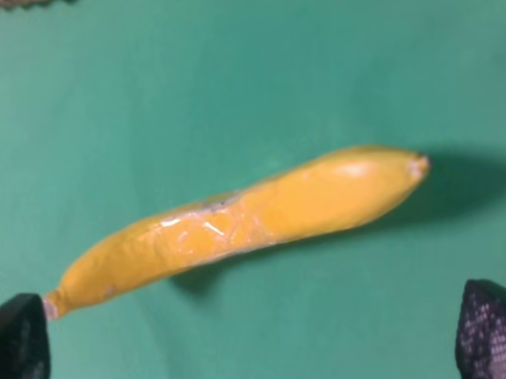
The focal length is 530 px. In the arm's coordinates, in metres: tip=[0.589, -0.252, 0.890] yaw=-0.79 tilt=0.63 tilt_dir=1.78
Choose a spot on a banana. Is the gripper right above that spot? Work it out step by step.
Banana: pixel (349, 187)
Where the gripper would land: (380, 229)
Error right in the image ≈ 0.002 m
Error up in the image ≈ 0.022 m
Image right, in the arm's axes = (cos(yaw), sin(yaw)) = (cos(-0.79), sin(-0.79)) = (0.704, -0.710)
Image up, in the arm's axes = (-sin(yaw), cos(yaw)) = (0.710, 0.704)
Move = error right × image right + error up × image up = 0.002 × (0.704, -0.710) + 0.022 × (0.710, 0.704) = (0.017, 0.014) m
Goal = tip + move = (0.589, -0.252) + (0.017, 0.014) = (0.606, -0.238) m
Length of the move = √(0.017² + 0.014²) = 0.022 m
Lined up (within 0.02 m)? 0.022 ≥ 0.02, so no
